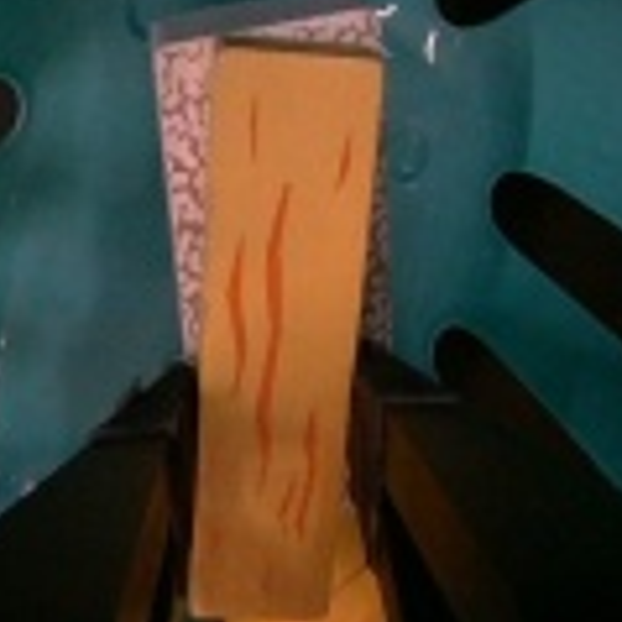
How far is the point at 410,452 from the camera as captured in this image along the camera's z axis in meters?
0.11

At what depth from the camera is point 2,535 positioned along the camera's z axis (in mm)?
86

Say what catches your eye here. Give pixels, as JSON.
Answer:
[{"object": "egg sushi", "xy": [284, 337]}]

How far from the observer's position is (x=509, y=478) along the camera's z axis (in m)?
0.10

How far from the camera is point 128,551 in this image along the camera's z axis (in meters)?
0.08

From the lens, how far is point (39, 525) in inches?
3.47

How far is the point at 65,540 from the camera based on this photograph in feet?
0.28

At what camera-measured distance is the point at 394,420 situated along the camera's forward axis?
113 millimetres
